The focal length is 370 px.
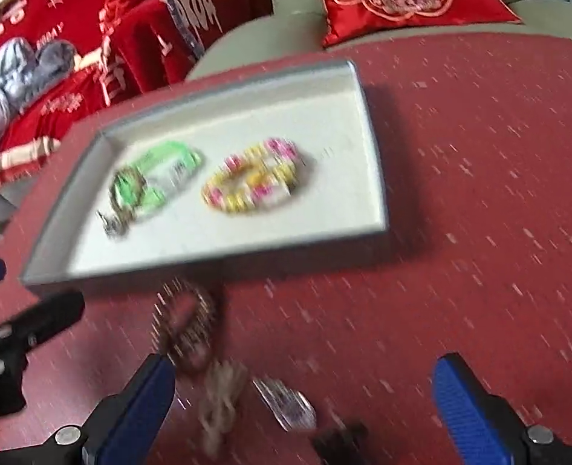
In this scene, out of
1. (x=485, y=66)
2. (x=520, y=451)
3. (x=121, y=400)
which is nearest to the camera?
(x=520, y=451)

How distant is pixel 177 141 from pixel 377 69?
22.0 centimetres

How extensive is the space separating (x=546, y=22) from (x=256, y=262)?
2.577ft

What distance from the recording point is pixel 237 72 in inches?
17.87

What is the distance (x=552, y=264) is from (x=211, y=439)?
21.7 cm

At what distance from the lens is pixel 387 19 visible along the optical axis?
0.62m

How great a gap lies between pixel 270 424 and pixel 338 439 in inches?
1.57

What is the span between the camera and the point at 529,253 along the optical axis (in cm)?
18.9

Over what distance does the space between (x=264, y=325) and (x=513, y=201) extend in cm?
18.2

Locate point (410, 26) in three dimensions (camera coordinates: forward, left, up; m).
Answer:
(0.621, -0.236, 0.407)

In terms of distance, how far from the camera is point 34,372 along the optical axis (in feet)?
0.77

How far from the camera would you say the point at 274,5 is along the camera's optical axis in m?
0.96

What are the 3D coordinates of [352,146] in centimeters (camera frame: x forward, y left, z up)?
(28.7, -5.2, 6.8)

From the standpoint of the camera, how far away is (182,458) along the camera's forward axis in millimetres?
169

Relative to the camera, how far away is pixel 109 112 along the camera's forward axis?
1.677 ft

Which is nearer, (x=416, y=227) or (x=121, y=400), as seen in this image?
(x=121, y=400)

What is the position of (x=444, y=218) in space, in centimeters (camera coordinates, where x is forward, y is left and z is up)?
(22.3, -10.1, 1.0)

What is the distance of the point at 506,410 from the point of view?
7.3cm

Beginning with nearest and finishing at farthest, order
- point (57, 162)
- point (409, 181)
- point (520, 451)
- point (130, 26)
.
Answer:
point (520, 451)
point (409, 181)
point (57, 162)
point (130, 26)

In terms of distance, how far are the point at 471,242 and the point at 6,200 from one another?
1576 millimetres

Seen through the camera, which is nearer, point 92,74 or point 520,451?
point 520,451

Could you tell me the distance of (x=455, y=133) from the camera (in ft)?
0.89

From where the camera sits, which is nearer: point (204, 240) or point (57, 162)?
point (204, 240)
